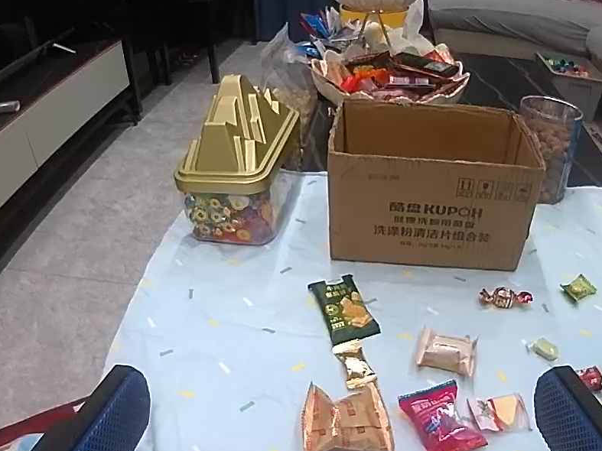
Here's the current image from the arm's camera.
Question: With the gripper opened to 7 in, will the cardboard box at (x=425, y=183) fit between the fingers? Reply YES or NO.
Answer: NO

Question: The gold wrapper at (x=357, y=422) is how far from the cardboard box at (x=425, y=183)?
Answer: 9.8 in

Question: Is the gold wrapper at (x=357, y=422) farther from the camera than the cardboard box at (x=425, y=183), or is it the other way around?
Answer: the cardboard box

